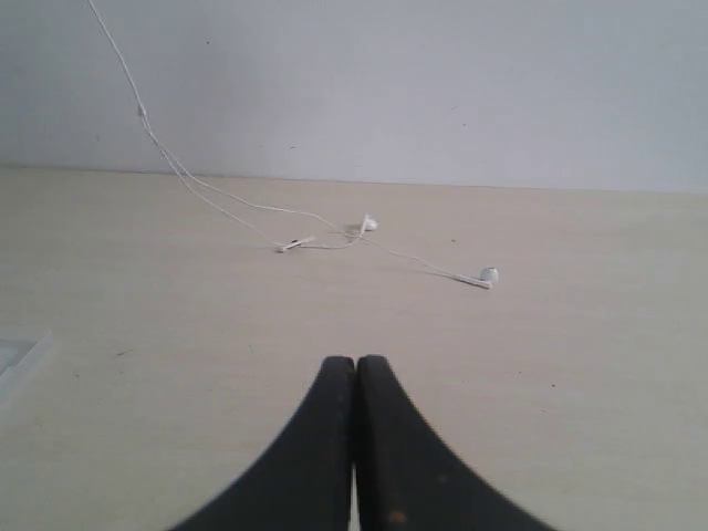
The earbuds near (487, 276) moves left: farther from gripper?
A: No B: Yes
A
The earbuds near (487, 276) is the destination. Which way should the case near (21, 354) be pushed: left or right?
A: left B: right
B
